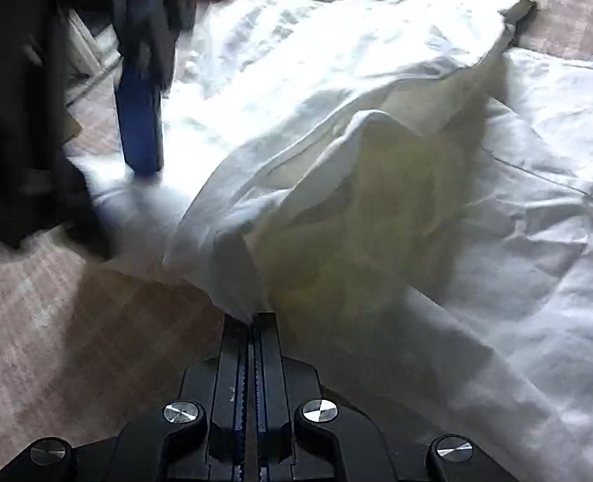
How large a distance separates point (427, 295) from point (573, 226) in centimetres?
7.3

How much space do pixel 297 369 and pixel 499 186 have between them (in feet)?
0.441

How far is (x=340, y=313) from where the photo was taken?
6.31 inches

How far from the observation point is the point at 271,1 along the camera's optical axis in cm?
30.0

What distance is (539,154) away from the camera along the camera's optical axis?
0.184 m

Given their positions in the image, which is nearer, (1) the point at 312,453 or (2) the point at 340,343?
(1) the point at 312,453

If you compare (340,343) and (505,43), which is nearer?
(340,343)

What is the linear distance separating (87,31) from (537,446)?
1.845 ft

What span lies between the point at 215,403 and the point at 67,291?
197 millimetres

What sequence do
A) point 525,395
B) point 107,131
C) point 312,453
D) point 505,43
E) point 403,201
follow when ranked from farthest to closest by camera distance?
point 107,131
point 505,43
point 403,201
point 525,395
point 312,453

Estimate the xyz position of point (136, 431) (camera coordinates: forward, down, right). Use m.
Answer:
(0.071, 0.036, -0.029)

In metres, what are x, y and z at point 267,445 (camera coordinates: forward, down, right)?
(0.076, 0.039, -0.005)

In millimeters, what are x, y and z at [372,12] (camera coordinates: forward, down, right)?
(285, -167, 60)

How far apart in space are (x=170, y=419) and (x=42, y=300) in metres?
0.214

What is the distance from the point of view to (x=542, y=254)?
0.158m

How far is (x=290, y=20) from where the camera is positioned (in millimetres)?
293

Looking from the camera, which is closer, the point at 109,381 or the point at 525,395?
the point at 525,395

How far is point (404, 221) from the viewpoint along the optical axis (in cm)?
17.7

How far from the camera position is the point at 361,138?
6.28 inches

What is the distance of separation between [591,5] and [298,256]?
1.141 feet

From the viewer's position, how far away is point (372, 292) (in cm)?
16.1

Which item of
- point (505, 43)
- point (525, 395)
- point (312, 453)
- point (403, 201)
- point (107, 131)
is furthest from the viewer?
point (107, 131)

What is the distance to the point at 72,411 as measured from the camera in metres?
0.186
